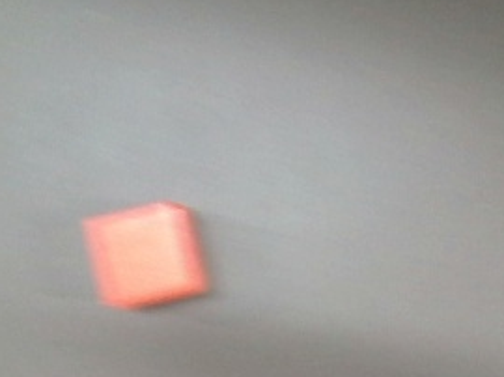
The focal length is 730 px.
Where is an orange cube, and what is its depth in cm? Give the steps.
Position in the image: (142, 256)
Edge pixels: (136, 206), (158, 304)
Span in pixels = √((158 - 136)² + (304 - 206)²) = 100 px
True span ≈ 5.5 cm
Distance = focal length · true span / span in pixels = 730 · 5.5 / 100 = 40.1 cm
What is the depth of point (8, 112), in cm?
43.8
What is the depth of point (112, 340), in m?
0.442
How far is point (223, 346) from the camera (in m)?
0.445
